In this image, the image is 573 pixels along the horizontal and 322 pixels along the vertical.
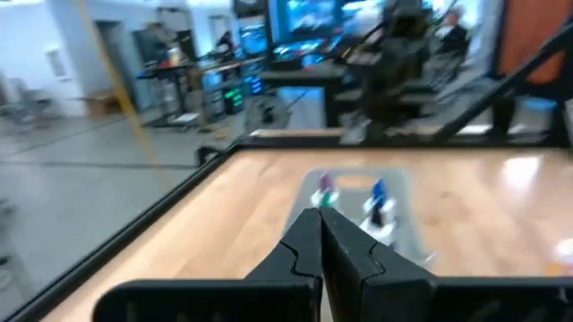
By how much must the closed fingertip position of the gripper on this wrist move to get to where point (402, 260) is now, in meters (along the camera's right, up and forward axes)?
(0.016, -0.003, -0.044)

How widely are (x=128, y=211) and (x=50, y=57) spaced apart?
4.948 meters

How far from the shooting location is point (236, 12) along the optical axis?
493.2 cm

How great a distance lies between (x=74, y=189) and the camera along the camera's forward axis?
2.812 m

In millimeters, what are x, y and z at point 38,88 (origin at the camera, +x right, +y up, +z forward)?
(-4709, 1419, 5405)

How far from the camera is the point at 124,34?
4.987 metres

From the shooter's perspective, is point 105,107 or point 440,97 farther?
point 105,107

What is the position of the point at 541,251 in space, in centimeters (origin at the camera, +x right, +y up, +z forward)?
(29.8, -10.4, 33.9)

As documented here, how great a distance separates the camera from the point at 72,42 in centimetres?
535.6

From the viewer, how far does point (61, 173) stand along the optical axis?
326.9 cm

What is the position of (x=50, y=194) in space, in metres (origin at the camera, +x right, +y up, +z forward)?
(-2.289, -0.291, 2.755)

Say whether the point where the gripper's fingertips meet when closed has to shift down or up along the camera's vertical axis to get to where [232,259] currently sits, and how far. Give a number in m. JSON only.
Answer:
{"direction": "down", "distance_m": 0.107}

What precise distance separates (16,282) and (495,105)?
2395 mm

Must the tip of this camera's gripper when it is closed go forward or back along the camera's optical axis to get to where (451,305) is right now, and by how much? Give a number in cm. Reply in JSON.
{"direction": "back", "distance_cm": 7.3}

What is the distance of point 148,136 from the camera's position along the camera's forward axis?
14.527 ft

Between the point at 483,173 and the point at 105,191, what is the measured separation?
9.878ft

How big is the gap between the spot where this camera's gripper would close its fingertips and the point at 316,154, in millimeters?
609

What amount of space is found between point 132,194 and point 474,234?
273.8cm

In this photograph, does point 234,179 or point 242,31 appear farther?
point 242,31

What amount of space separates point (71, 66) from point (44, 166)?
2.853 meters

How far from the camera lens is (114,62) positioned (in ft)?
16.739

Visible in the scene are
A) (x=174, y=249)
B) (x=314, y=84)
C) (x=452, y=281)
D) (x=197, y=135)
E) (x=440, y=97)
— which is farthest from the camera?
(x=197, y=135)

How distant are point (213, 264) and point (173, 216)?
0.169m

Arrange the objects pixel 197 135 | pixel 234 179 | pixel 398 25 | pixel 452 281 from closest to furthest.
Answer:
pixel 452 281, pixel 398 25, pixel 234 179, pixel 197 135

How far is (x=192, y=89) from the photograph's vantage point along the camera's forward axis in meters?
4.950

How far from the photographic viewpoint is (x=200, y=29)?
195.21 inches

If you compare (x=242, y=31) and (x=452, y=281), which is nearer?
(x=452, y=281)
